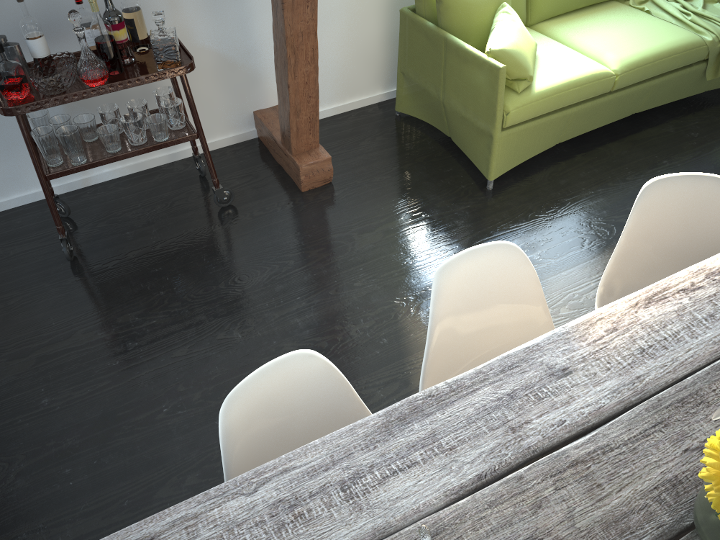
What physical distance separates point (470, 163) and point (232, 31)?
1.35 m

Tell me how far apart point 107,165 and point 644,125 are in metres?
2.86

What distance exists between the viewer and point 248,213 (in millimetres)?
3034

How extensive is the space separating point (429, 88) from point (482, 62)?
0.50 m

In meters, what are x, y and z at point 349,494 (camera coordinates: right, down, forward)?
(-0.02, 0.39, 1.12)

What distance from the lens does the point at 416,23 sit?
318 centimetres

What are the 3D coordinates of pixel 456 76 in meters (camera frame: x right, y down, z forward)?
(0.46, -0.92, 3.04)

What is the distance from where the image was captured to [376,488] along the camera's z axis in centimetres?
112

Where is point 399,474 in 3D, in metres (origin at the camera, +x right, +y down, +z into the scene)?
(0.07, 0.37, 1.14)

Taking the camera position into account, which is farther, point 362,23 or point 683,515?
point 362,23

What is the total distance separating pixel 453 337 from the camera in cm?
162

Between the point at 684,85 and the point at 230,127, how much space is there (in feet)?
8.07

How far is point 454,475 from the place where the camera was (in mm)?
1138

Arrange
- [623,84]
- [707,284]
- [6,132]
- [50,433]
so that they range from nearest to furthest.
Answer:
[707,284] < [50,433] < [6,132] < [623,84]

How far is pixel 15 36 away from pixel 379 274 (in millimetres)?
1855

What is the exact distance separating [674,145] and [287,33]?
209cm

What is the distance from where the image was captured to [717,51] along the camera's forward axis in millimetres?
3327

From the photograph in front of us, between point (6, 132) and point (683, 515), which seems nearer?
point (683, 515)

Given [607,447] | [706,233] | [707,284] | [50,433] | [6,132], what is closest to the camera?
[607,447]

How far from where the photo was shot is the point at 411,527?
3.51ft

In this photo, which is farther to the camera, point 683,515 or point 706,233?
point 706,233

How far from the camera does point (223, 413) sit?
1.25 metres

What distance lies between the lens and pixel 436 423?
4.00 ft
